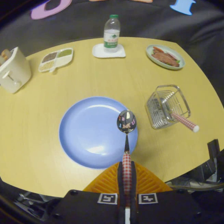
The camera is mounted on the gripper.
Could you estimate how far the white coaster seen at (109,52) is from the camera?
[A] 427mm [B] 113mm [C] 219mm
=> [A] 427mm
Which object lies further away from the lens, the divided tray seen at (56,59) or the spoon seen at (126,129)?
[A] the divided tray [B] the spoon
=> [A] the divided tray
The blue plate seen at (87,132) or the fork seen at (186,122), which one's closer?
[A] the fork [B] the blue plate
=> [A] the fork
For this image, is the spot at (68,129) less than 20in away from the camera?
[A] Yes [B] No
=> [A] Yes
